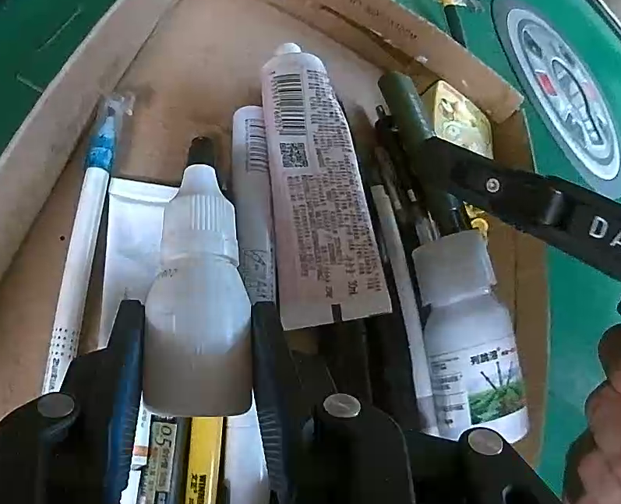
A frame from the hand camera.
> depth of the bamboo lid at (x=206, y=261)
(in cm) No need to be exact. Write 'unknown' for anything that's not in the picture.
unknown
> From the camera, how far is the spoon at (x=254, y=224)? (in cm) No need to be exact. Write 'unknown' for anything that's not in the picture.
unknown
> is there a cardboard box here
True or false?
true
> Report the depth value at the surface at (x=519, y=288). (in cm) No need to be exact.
21 cm
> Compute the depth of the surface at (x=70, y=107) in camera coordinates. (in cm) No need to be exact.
13 cm
